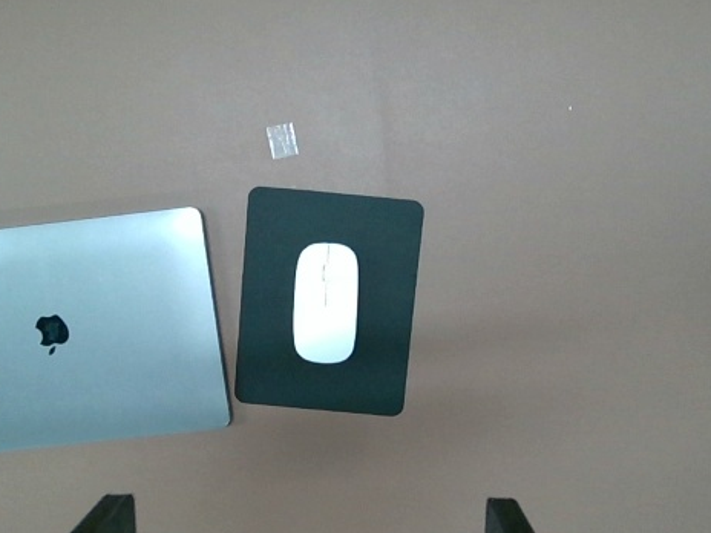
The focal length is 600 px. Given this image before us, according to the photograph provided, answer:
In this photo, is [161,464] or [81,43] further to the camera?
[161,464]

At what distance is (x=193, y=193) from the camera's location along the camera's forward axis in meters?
0.549

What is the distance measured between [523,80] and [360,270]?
0.226 metres

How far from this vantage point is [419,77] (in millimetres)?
541

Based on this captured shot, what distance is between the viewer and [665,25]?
0.538 m

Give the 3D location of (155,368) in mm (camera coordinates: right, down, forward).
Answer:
(-189, 96, 554)

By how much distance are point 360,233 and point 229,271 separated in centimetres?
12.8

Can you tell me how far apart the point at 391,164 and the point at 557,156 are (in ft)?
0.498

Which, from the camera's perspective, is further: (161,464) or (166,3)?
(161,464)

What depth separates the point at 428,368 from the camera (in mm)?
565

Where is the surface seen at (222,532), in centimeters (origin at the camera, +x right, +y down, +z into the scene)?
(-13.2, 26.5, 57.9)

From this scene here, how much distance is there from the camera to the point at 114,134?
0.544 m

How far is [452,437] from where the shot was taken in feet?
1.875

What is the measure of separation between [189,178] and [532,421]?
39.9cm

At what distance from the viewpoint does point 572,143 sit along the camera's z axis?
547 mm

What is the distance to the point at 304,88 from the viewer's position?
0.541 meters

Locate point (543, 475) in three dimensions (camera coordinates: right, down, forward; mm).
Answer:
(184, 205, 575)

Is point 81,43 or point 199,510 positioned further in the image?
point 199,510

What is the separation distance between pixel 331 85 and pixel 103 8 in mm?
215

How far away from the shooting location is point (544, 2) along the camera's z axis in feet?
1.756

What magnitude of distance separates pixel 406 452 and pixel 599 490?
0.641ft
